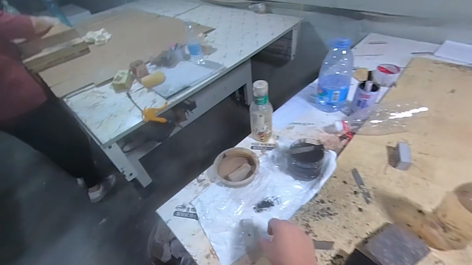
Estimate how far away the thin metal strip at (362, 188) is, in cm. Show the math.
Endpoints: (352, 169), (370, 202)
Actual size ≈ 9.8 cm
Size in pixels = √((370 - 352)² + (202 - 169)²) = 38 px
Focal length ≈ 220 px
Depth = focal length × actual size / size in pixels = 220 × 9.8 / 38 = 56.7 cm
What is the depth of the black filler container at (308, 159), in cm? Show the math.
Endpoints: (306, 138), (306, 180)
Actual size ≈ 11.7 cm
Size in pixels = 180 - 138 = 42 px
Depth = focal length × actual size / size in pixels = 220 × 11.7 / 42 = 61.3 cm
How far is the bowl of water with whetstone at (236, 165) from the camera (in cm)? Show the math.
Endpoints: (207, 170), (257, 170)
Actual size ≈ 14.6 cm
Size in pixels = 257 - 207 = 50 px
Depth = focal length × actual size / size in pixels = 220 × 14.6 / 50 = 64.2 cm
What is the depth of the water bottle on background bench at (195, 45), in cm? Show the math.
Endpoints: (186, 21), (199, 64)
Actual size ≈ 22.0 cm
Size in pixels = √((199 - 186)² + (64 - 21)²) = 45 px
Depth = focal length × actual size / size in pixels = 220 × 22.0 / 45 = 107.6 cm
